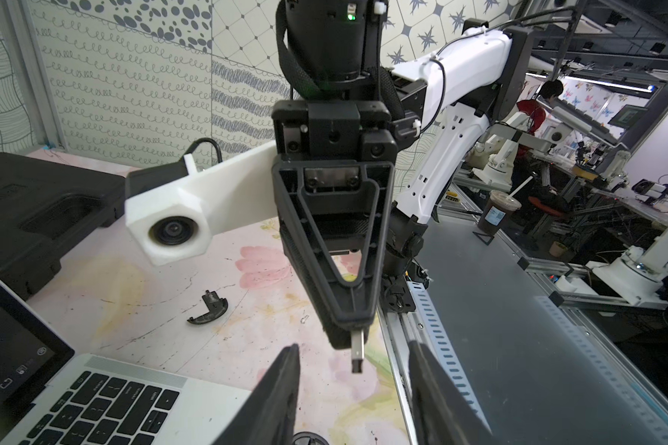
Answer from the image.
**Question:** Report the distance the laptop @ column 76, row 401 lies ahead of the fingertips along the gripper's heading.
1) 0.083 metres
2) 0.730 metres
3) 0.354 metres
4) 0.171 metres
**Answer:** 1

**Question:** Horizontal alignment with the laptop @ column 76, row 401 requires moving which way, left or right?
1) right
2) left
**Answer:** 2

